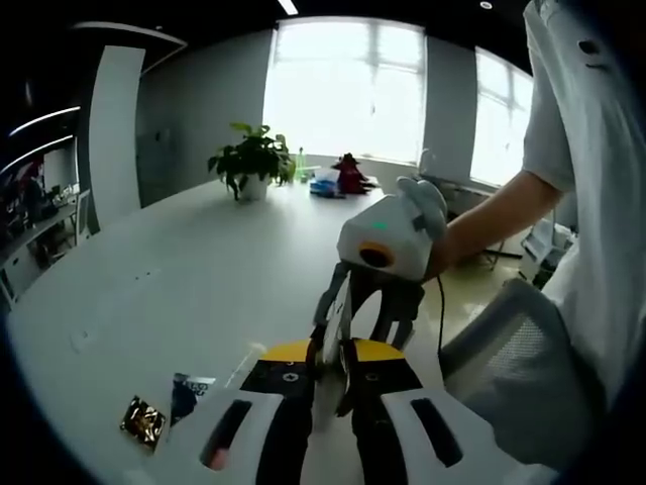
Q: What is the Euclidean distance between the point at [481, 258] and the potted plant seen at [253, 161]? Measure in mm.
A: They're about 2824mm apart.
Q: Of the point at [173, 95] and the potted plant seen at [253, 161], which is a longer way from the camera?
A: The point at [173, 95], by depth.
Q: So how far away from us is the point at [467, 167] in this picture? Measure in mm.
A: 2000mm from the camera.
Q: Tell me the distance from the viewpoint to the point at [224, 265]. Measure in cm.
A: 44.2cm or so.
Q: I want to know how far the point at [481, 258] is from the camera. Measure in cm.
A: Somewhere near 228.9cm.
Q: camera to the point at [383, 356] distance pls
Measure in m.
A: Depth: 0.090m.
